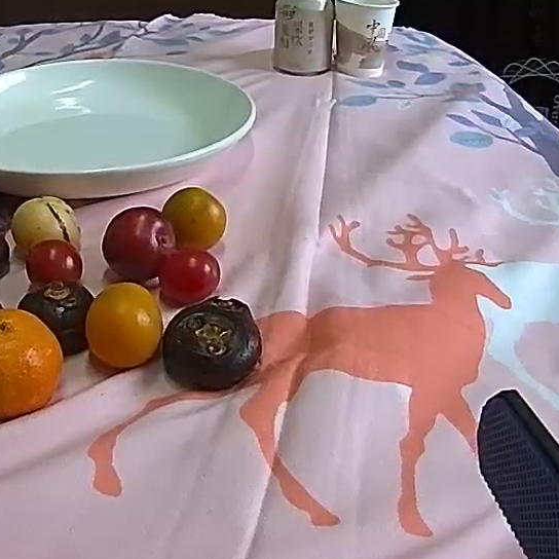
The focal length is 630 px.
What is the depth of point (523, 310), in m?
0.311
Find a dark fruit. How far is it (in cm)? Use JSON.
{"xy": [211, 341], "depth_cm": 27.0}
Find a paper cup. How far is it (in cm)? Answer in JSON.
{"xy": [365, 33], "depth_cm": 64.7}
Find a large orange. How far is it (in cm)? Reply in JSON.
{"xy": [5, 362], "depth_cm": 23.2}
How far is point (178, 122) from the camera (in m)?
0.530
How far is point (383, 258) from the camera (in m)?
0.362
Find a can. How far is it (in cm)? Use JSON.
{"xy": [303, 28], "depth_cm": 65.7}
